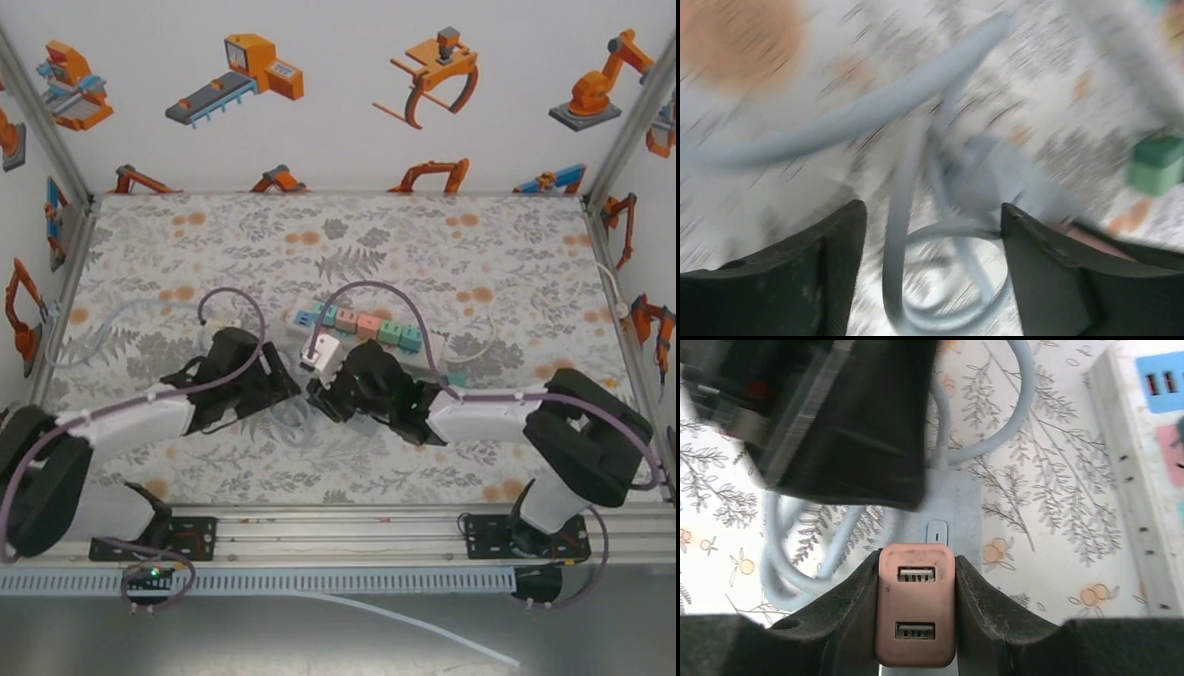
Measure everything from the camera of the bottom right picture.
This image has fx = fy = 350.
- the pink USB plug at (916, 612) span across (centimeters): 2.5
- object length the pink USB plug at (916, 612) (centimeters): 3.8
